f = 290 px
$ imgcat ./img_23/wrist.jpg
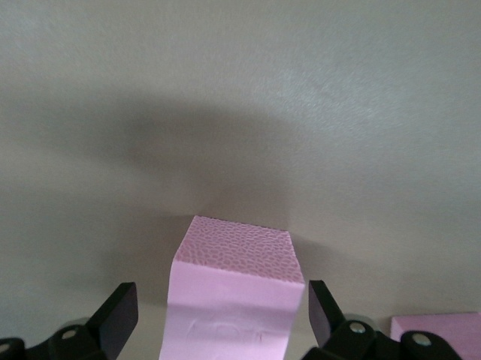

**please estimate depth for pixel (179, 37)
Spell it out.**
six inches

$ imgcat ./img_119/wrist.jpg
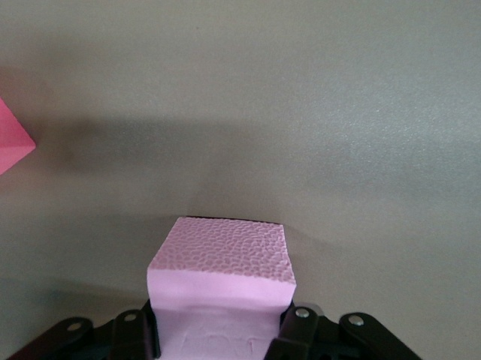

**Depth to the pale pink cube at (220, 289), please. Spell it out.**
five inches

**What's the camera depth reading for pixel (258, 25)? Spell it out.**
six inches

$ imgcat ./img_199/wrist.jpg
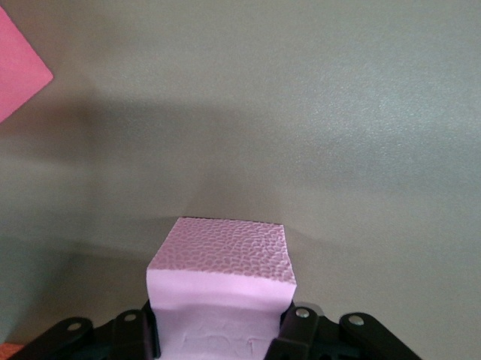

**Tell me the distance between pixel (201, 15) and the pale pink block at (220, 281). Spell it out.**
five inches

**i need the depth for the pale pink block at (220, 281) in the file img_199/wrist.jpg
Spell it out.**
five inches

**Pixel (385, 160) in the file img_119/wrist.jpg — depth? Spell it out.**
six inches

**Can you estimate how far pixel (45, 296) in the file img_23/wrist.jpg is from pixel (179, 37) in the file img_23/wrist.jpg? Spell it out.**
seven inches

